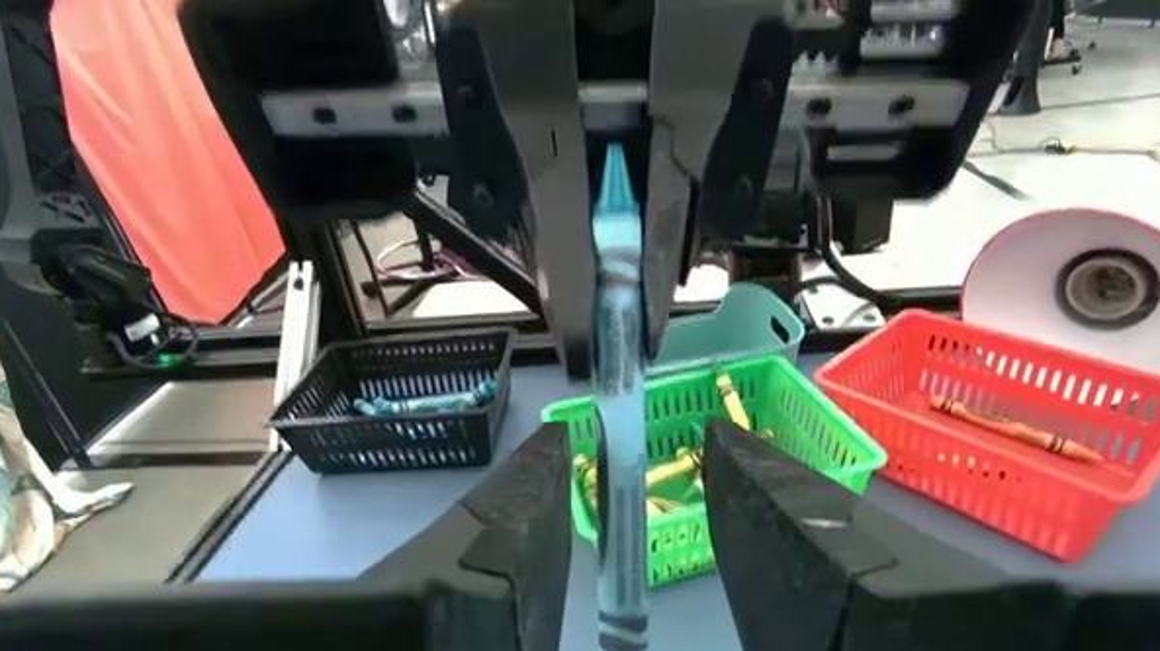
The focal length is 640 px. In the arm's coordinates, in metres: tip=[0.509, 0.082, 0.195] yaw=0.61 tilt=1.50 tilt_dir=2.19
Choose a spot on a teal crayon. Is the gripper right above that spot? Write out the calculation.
Teal crayon: at (615, 487)
Going straight down, the gripper lands at: (635, 457)
Error right in the picture ≈ -0.004 m
Error up in the picture ≈ 0.000 m
Picture right, in the arm's axes = (cos(yaw), sin(yaw)) = (cos(0.61), sin(0.61)) = (0.820, 0.573)
Picture up, in the arm's axes = (-sin(yaw), cos(yaw)) = (-0.573, 0.820)
Move = error right * picture right + error up * picture up = -0.004 * (0.820, 0.573) + 0.000 * (-0.573, 0.820) = (-0.003, -0.002) m
Target = tip + move = (0.509, 0.082) + (-0.003, -0.002) = (0.506, 0.080) m
Length of the move = sqrt((-0.003)^2 + (-0.002)^2) = 0.004 m
Lined up (within 0.02 m)? 0.004 < 0.02, so yes
